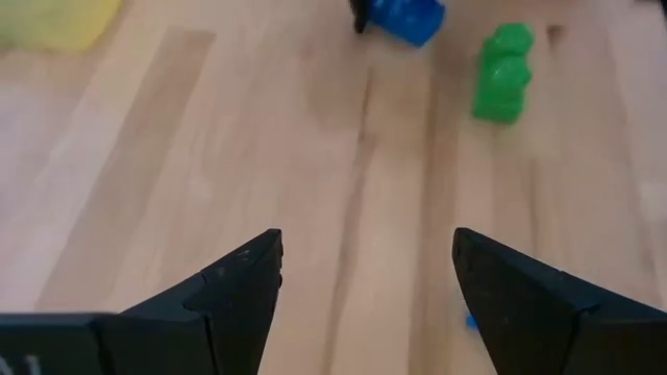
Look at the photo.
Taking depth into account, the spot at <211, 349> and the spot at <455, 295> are 17.1 cm apart.
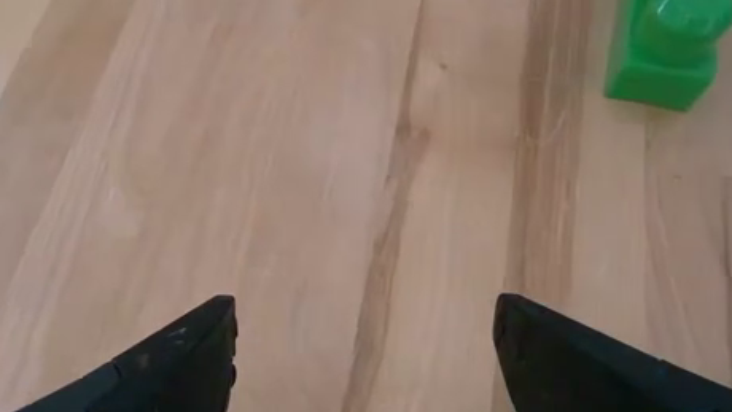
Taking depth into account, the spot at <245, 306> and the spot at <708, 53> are 18.7 cm apart.
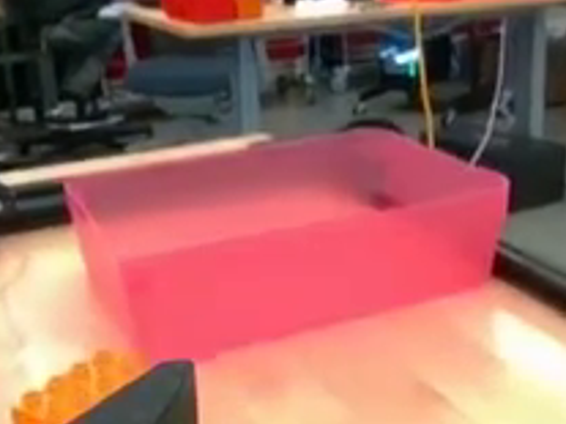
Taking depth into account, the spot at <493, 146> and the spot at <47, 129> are 193.6 cm apart.
